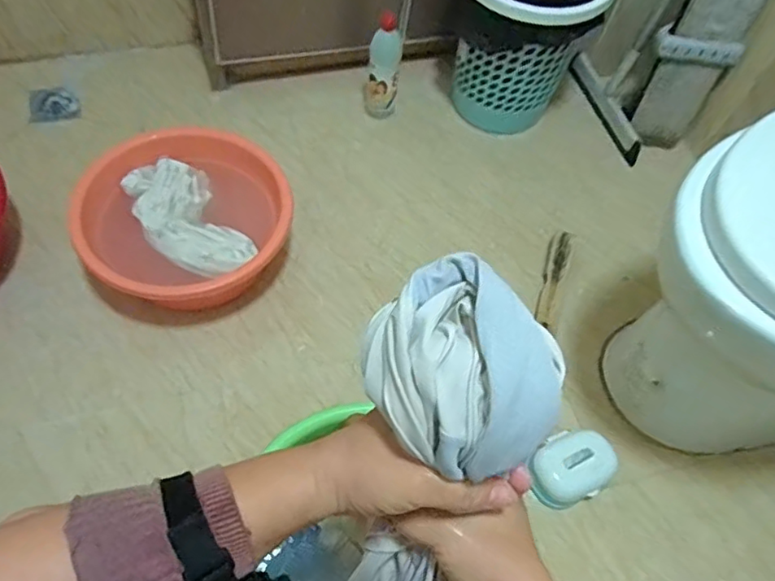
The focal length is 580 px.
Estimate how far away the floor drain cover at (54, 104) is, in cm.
120.2
